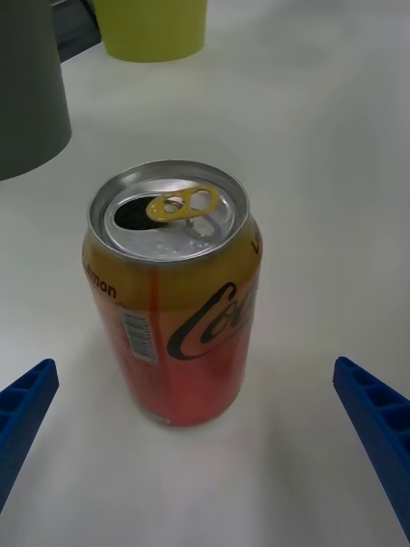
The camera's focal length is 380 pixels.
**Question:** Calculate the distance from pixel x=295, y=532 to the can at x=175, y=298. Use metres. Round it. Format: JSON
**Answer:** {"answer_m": 0.13}

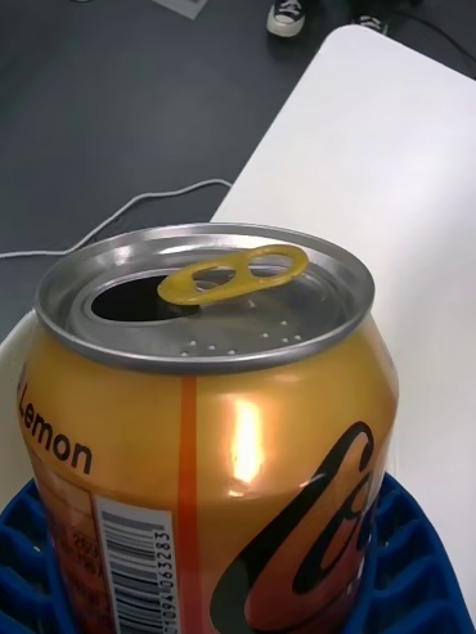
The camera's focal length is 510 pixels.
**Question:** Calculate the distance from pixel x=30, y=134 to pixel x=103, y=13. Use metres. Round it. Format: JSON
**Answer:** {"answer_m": 0.46}

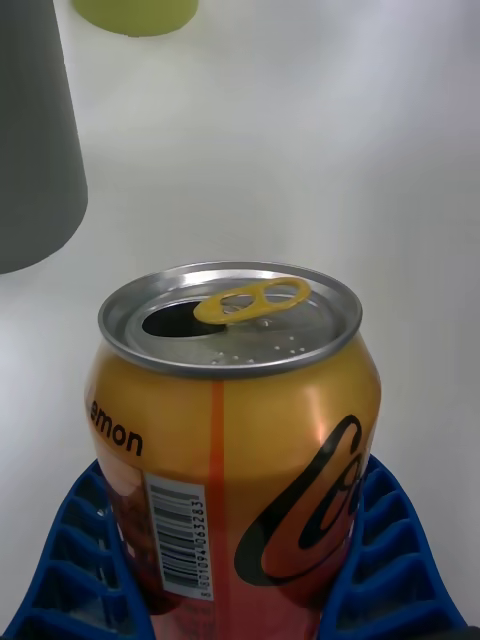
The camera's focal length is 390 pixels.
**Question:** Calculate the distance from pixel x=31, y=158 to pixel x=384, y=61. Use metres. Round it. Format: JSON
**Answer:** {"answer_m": 0.48}

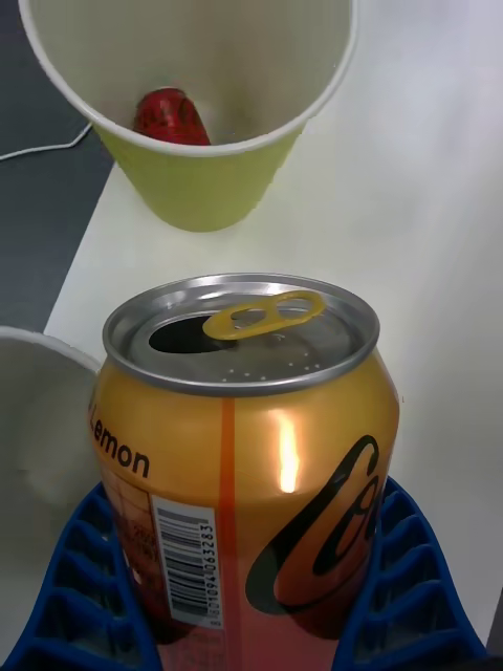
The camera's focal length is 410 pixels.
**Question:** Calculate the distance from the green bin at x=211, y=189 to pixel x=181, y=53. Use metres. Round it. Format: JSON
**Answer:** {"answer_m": 0.19}

